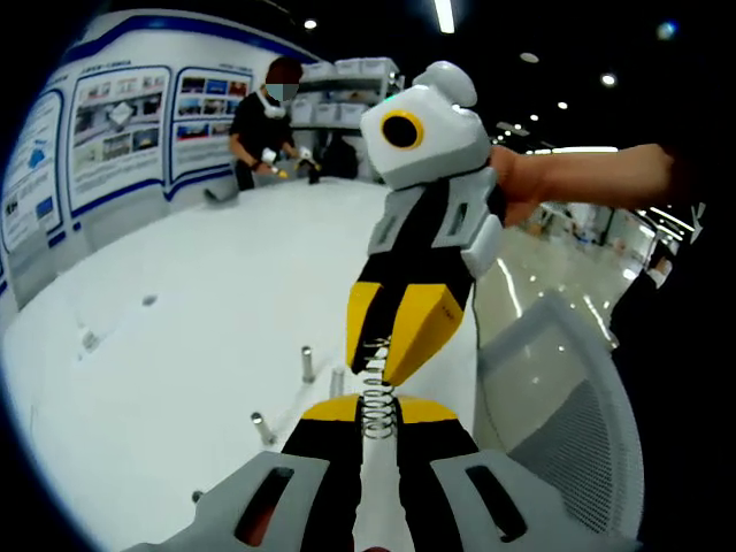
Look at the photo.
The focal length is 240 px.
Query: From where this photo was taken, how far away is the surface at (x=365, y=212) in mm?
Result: 993 millimeters.
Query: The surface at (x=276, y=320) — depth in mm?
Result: 375 millimeters.
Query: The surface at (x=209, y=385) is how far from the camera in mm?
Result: 244 millimeters.
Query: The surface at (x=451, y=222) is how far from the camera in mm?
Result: 122 millimeters.
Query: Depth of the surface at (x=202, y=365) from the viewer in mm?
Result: 267 millimeters.
